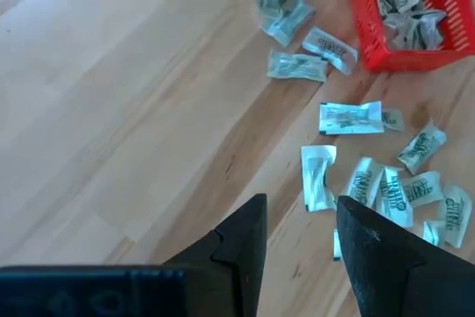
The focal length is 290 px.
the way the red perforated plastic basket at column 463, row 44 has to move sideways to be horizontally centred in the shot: left.
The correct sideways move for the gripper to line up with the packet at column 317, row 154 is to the right.
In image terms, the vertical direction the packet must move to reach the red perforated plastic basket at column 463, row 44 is up.
